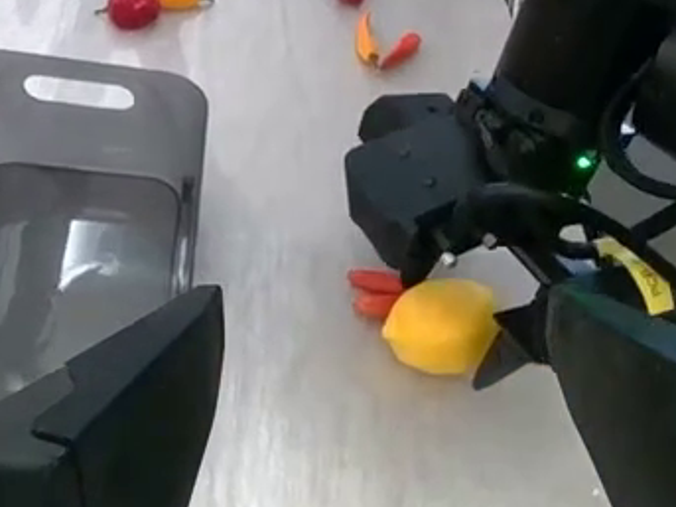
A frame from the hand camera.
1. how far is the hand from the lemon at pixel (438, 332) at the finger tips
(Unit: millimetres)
about 232 millimetres
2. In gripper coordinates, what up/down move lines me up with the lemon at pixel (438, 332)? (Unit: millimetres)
116 millimetres down
